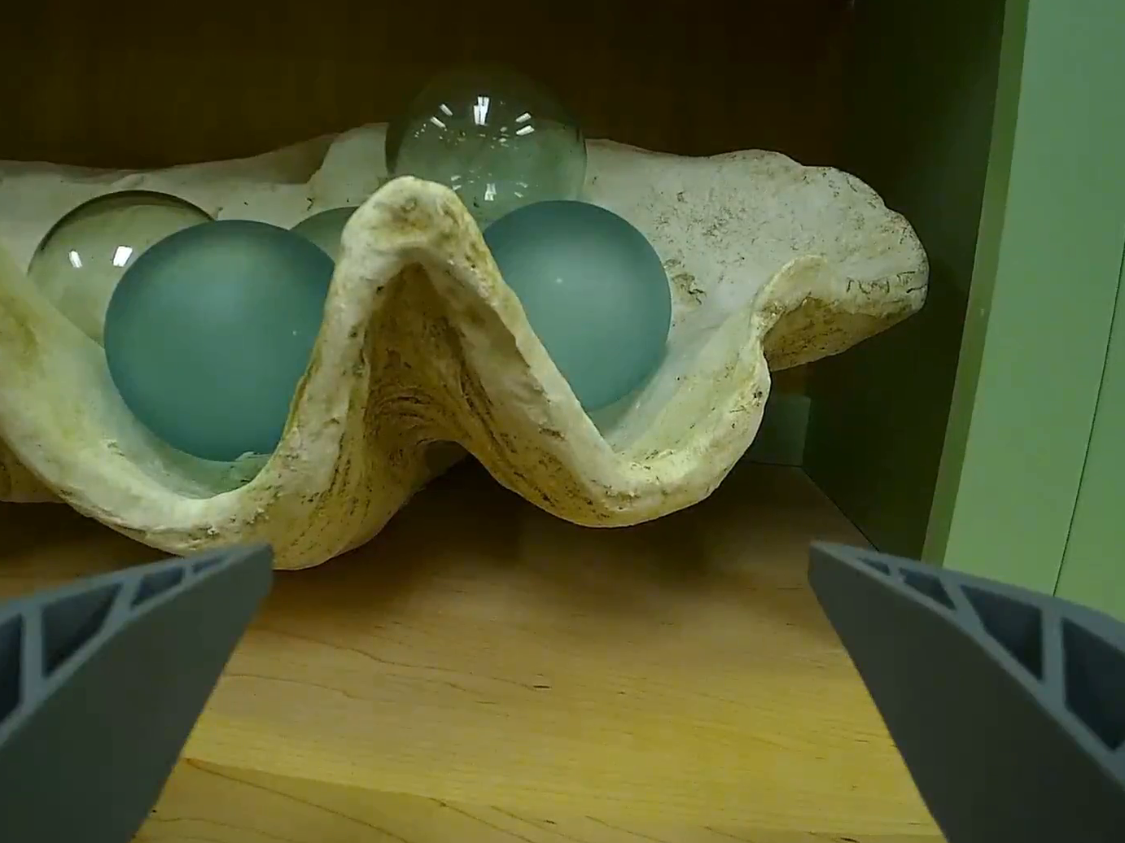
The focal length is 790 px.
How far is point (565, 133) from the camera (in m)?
0.387
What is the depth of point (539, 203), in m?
0.342
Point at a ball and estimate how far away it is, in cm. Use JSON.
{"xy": [218, 312], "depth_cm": 26.1}
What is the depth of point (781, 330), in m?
0.300
